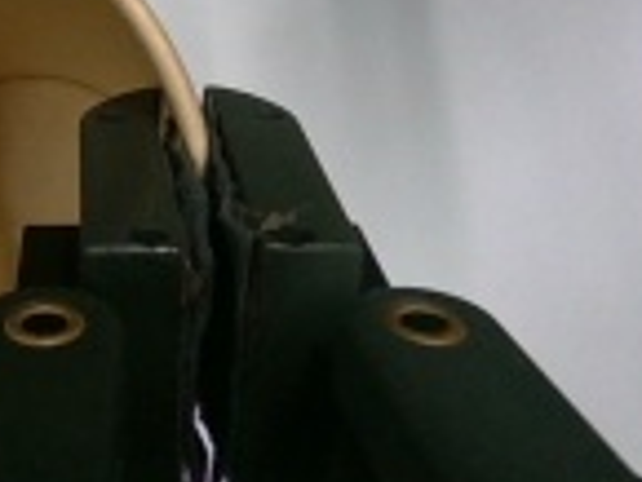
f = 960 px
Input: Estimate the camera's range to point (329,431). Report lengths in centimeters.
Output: It's about 8.4 cm away.
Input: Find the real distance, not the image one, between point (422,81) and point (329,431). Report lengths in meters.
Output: Estimated: 0.348 m.
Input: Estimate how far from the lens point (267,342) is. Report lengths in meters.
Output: Point (267,342) sits about 0.082 m away.
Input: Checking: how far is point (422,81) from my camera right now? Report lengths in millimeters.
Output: The depth is 420 mm.
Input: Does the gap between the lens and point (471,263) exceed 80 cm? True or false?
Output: False.
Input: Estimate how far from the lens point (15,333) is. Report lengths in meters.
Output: Estimated at 0.070 m.
